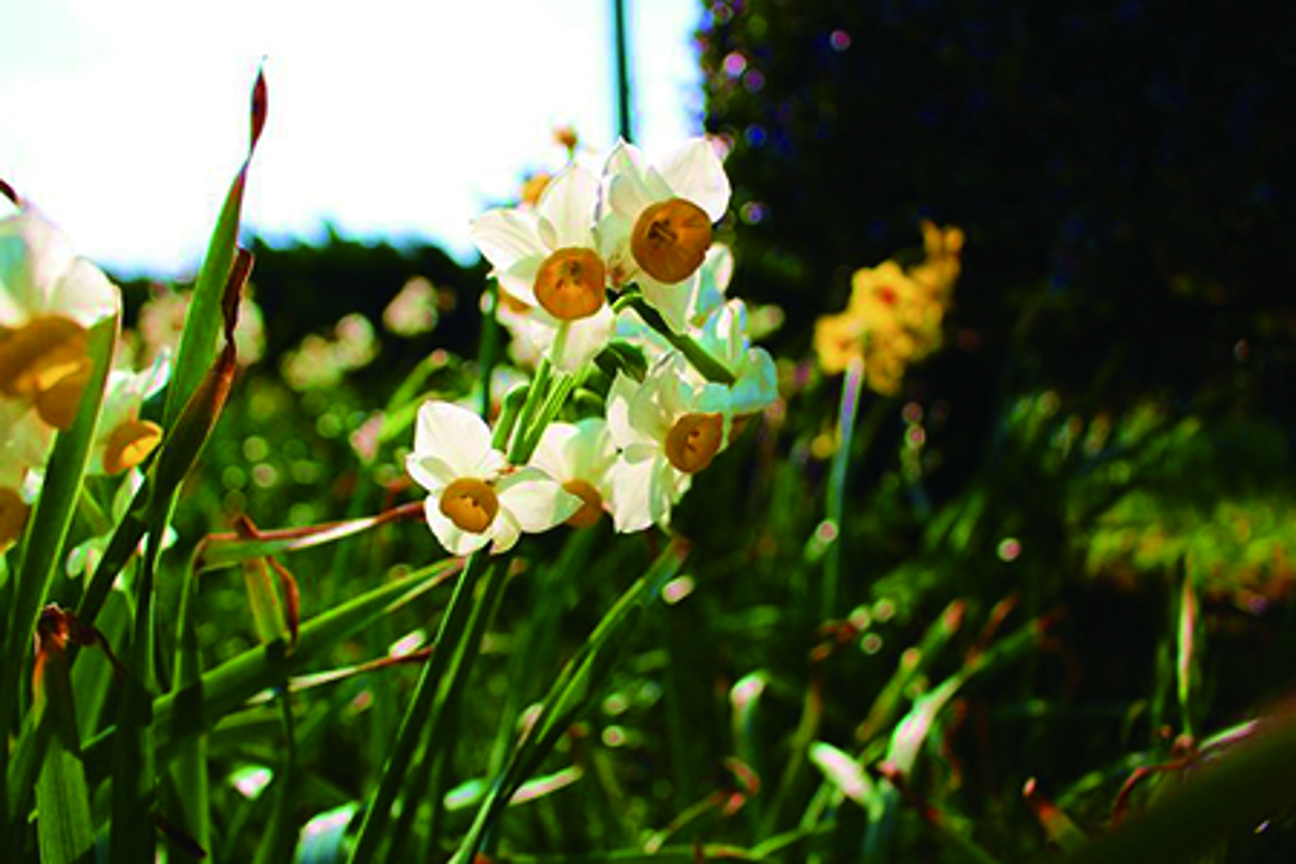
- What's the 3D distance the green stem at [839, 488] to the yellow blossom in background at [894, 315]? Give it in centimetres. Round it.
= 15
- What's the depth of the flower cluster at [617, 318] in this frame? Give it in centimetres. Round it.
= 37
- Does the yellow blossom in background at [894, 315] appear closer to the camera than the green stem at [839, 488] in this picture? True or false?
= false
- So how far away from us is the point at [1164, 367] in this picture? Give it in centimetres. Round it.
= 121
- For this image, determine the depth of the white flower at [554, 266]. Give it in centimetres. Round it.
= 36
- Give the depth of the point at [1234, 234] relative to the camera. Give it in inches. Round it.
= 40
